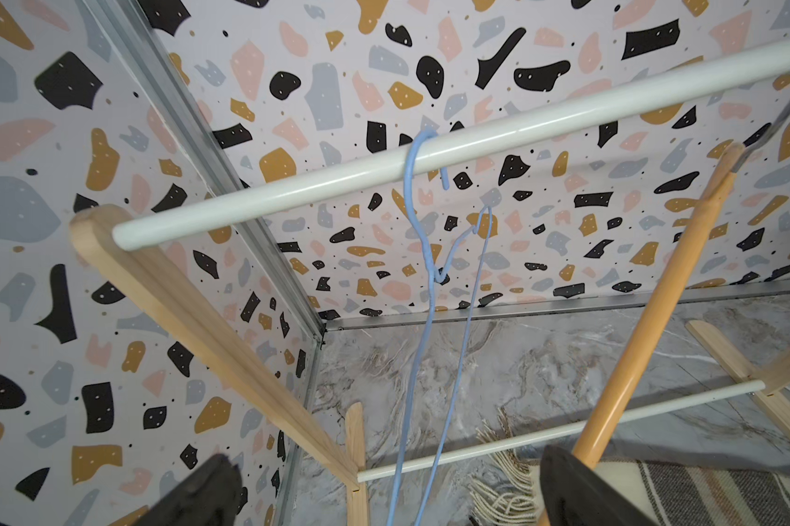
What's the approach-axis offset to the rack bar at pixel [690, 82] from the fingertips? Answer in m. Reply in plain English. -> For the fingertips to be even with the rack bar at pixel [690, 82], the arm must advance 0.083m.
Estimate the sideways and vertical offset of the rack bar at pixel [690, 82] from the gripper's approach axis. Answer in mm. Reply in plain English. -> The alignment correction needed for the rack bar at pixel [690, 82] in gripper coordinates is 119mm right and 101mm up.
